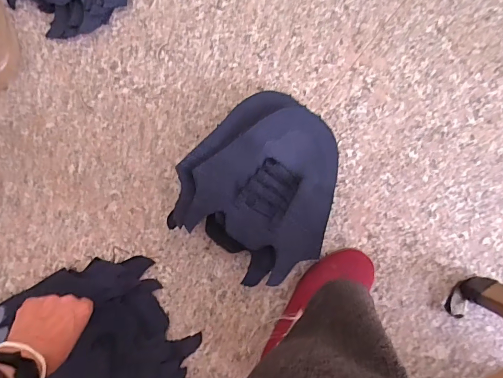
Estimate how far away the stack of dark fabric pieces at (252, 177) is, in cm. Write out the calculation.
Edge pixels: (318, 115), (219, 245)
Real size ≈ 24.0 cm
Size in the image = √((318 − 219)² + (245 − 115)²) = 163 px
Focal length ≈ 390 px
Depth = focal length × real size ÷ size in the image = 390 × 24.0 ÷ 163 = 57.4 cm
